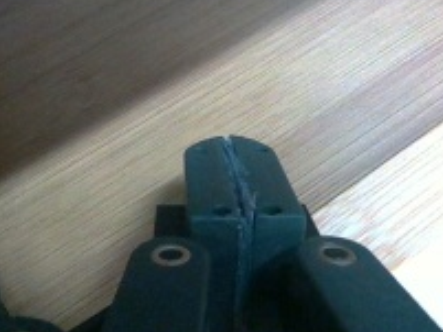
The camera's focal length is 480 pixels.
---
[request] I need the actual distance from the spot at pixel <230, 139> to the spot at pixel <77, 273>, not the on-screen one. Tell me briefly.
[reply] Roughly 4.9 cm in a straight line.
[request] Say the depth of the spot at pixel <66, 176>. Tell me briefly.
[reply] About 12.5 cm from the camera.
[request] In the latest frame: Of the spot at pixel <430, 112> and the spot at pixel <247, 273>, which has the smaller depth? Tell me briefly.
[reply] The spot at pixel <247, 273> is nearer the lens.
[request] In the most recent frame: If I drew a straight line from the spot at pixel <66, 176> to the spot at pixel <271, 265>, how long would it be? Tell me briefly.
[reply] Straight line: 7.0 cm.
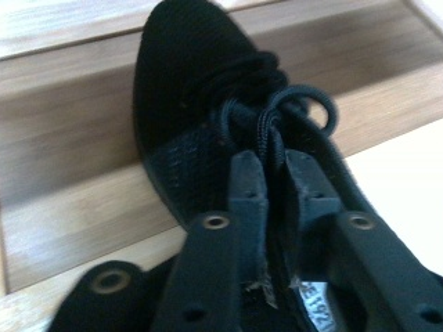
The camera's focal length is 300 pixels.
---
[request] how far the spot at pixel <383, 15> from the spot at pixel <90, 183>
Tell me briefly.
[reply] ~33.8 cm
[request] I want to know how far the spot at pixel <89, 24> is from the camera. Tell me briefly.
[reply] Roughly 28.3 cm.
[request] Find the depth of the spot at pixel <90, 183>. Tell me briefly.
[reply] Roughly 21.3 cm.
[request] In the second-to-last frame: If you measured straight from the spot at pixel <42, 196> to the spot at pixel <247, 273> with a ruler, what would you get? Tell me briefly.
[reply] That's roughly 6.8 cm.
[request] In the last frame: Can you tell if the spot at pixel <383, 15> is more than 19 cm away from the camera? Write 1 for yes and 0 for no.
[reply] 1
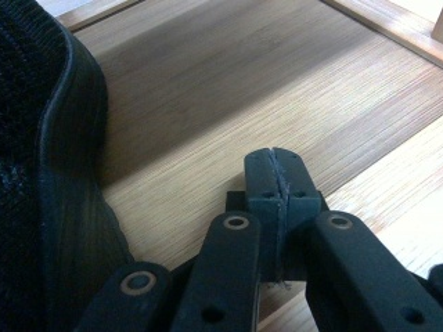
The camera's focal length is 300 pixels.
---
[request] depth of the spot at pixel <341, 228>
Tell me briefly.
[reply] Around 6.6 cm.
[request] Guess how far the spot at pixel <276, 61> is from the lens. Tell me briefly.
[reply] Close to 15.3 cm.
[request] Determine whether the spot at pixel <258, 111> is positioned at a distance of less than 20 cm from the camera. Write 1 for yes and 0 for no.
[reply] 1
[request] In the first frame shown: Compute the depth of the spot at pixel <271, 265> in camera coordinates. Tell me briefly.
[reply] The camera is 7.7 cm from the spot at pixel <271, 265>.
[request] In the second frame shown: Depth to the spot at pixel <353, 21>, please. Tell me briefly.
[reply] 30.9 cm from the camera.
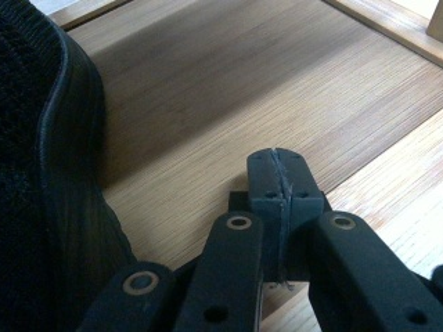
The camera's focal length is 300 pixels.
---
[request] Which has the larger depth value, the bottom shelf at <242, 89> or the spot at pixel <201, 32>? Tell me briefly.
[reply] The spot at pixel <201, 32> is more distant.
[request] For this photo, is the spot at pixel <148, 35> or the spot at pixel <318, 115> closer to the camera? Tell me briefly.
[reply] Looks like the spot at pixel <318, 115>.
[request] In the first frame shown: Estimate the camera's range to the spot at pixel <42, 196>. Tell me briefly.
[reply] About 12.2 cm from the camera.
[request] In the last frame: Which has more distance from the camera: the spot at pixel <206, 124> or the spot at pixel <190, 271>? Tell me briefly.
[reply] It would be the spot at pixel <206, 124>.
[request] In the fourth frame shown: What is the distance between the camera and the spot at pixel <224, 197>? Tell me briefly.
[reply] Somewhere near 11.9 cm.
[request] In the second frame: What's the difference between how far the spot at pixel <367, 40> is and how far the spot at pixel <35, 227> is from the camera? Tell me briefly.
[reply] Looks like 9.9 cm.
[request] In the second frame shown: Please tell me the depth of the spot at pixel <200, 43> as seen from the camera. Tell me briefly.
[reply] It's about 16.8 cm away.
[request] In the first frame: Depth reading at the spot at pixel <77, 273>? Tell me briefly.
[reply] I'd say 11.0 cm.
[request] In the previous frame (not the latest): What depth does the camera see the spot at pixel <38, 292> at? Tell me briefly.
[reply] It's roughly 6.6 cm from the lens.
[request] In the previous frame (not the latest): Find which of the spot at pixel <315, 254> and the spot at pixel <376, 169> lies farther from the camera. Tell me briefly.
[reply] That's the spot at pixel <376, 169>.
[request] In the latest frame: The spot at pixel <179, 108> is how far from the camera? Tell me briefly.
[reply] The camera is 14.9 cm from the spot at pixel <179, 108>.
